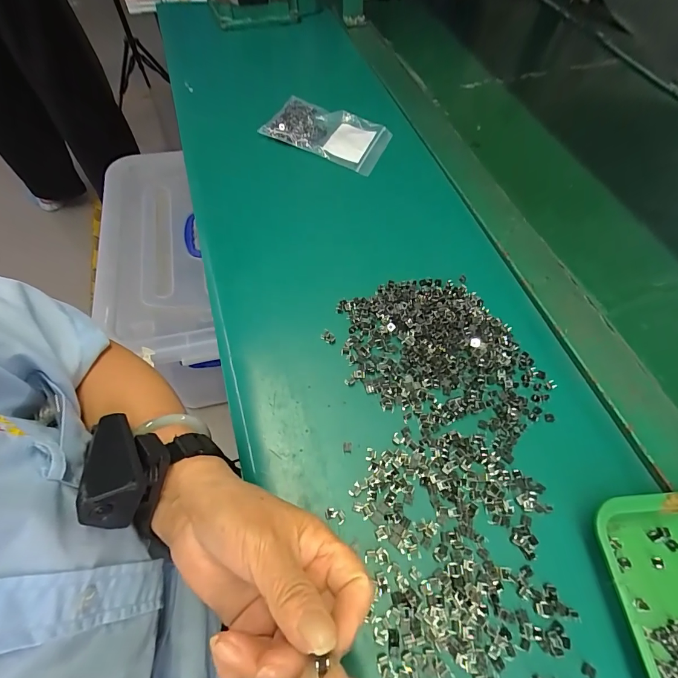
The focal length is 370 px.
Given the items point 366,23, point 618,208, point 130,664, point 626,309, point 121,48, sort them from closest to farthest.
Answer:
point 130,664, point 626,309, point 618,208, point 366,23, point 121,48

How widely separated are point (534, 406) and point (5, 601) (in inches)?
13.76

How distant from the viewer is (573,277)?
1.264ft

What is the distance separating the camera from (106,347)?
0.312 metres

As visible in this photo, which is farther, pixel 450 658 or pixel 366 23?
pixel 366 23

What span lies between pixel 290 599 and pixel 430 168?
0.463 metres

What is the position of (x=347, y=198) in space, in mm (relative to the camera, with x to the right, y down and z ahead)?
(12, -197, 518)

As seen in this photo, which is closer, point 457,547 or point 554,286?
point 457,547

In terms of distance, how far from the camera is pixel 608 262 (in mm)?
397

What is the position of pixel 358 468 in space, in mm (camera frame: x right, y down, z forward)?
(15, 97, 276)

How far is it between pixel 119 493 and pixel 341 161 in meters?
0.418

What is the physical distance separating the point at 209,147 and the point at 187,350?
0.514 m

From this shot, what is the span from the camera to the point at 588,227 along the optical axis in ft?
1.397

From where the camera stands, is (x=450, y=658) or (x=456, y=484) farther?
(x=456, y=484)

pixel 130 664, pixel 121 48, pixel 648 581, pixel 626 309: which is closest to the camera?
pixel 130 664

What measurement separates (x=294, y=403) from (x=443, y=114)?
18.68 inches

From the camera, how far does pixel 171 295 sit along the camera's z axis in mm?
770

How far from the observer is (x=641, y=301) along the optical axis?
0.380 m

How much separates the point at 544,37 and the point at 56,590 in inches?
45.77

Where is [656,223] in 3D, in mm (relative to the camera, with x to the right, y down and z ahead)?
(370, -135, 429)

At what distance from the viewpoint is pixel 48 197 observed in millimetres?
1353

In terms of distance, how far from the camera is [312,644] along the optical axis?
0.527 feet

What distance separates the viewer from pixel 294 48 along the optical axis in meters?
0.626
